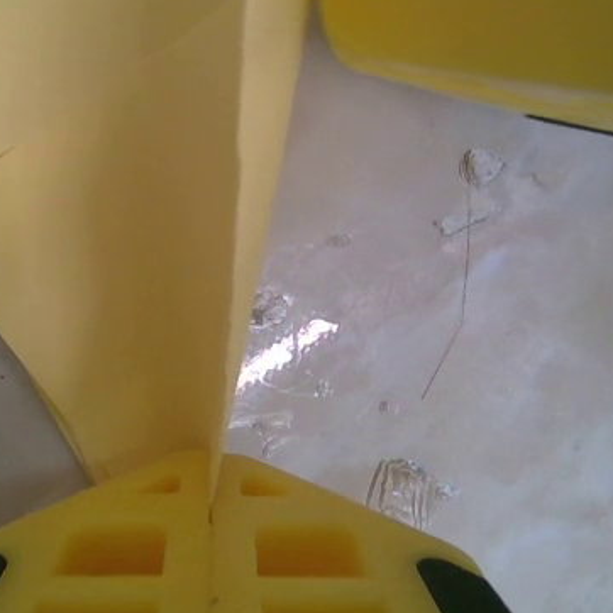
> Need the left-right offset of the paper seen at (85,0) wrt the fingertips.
Left: 1.7 centimetres
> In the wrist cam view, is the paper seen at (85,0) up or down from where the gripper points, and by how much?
Up: 6.3 centimetres
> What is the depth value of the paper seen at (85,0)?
Approx. 8.6 centimetres
